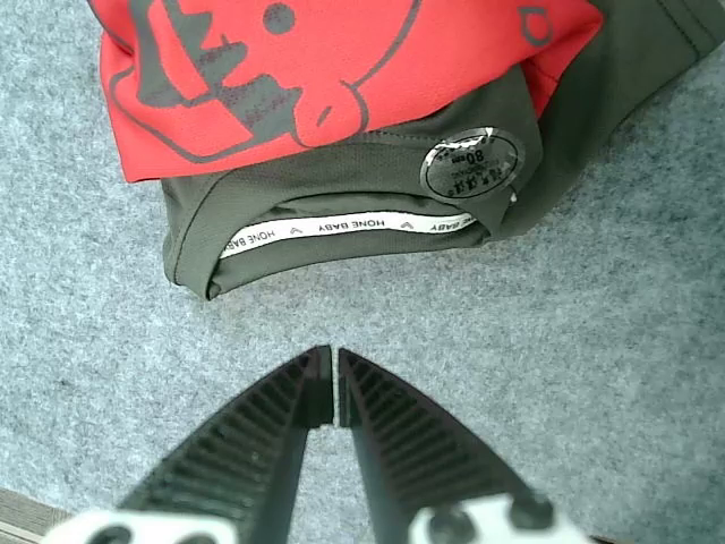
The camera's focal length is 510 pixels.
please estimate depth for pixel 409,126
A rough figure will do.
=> Its depth is about 18 centimetres.
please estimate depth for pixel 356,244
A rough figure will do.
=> Its depth is about 20 centimetres.
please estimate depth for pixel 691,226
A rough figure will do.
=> Its depth is about 21 centimetres.
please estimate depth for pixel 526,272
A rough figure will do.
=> Its depth is about 23 centimetres.
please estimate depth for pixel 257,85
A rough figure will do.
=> Its depth is about 17 centimetres.
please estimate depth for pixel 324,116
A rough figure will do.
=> Its depth is about 17 centimetres.
